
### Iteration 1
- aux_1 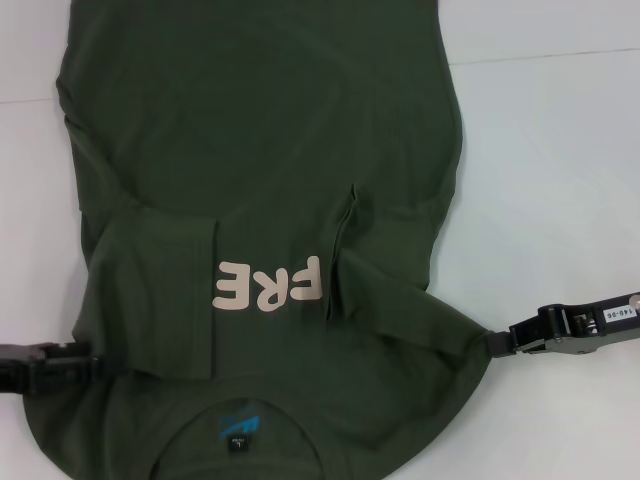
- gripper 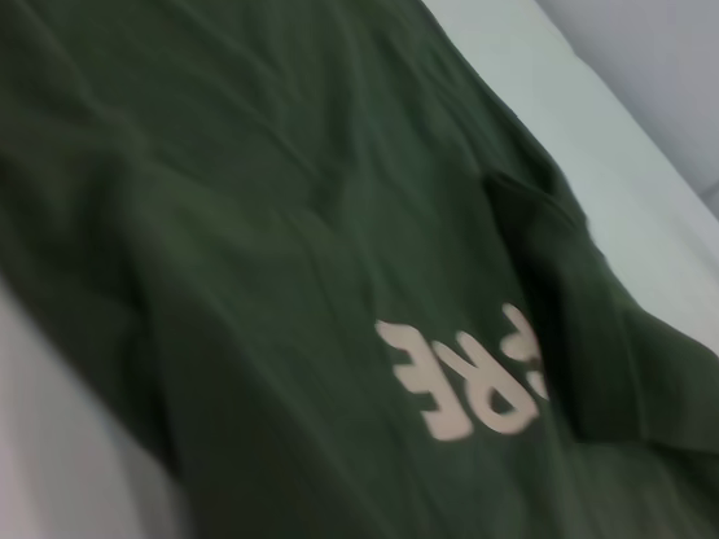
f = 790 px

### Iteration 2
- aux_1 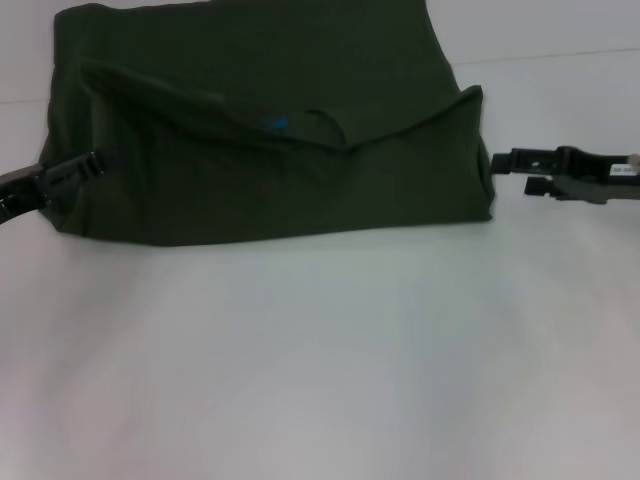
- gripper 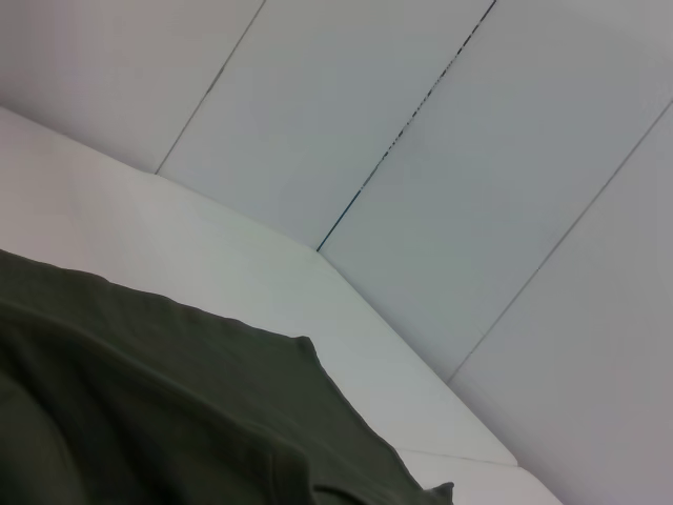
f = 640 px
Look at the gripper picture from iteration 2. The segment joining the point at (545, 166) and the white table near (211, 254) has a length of 22.5 inches.
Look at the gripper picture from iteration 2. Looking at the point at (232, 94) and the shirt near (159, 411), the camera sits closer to the shirt near (159, 411).
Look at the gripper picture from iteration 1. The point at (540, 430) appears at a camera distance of 13.8 inches.
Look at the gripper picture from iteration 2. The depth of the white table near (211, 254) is 33.3 inches.
